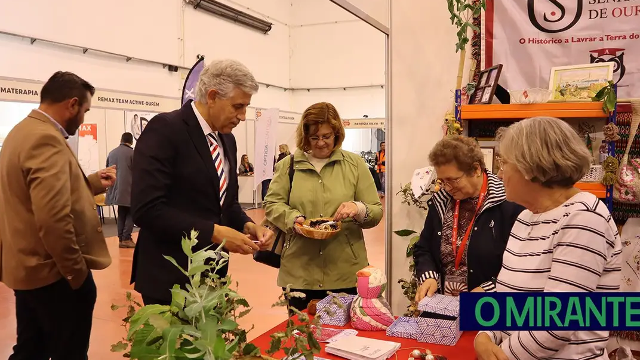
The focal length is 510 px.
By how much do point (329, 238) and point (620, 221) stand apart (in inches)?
67.3

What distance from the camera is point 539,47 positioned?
10.1 feet

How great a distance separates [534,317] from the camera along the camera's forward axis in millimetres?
946

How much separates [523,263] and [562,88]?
72.9 inches

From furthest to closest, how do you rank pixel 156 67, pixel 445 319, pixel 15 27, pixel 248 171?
pixel 248 171
pixel 156 67
pixel 15 27
pixel 445 319

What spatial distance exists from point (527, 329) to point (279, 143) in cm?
1253

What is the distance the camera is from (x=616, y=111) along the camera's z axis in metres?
2.77

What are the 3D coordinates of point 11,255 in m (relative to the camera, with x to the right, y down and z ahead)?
(-1.31, 0.32, 2.12)

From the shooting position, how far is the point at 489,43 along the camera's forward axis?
10.3ft

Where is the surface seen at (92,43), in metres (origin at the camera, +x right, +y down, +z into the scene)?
(-3.98, -2.39, 8.79)

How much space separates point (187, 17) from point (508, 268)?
35.0 feet

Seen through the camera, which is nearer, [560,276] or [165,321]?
[165,321]

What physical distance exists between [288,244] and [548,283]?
1.45m

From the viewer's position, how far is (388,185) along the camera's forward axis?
135 inches

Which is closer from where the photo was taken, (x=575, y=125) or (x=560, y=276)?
(x=560, y=276)

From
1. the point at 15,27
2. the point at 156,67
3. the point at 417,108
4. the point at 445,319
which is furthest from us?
the point at 156,67

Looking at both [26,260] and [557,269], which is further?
[26,260]

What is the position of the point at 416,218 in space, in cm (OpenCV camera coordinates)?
(63, 25, 338)

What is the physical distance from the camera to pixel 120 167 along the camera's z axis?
297 inches

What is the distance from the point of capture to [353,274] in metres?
2.57

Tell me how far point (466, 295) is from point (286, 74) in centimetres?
1444

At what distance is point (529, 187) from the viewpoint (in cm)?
138

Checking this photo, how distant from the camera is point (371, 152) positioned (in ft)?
52.7
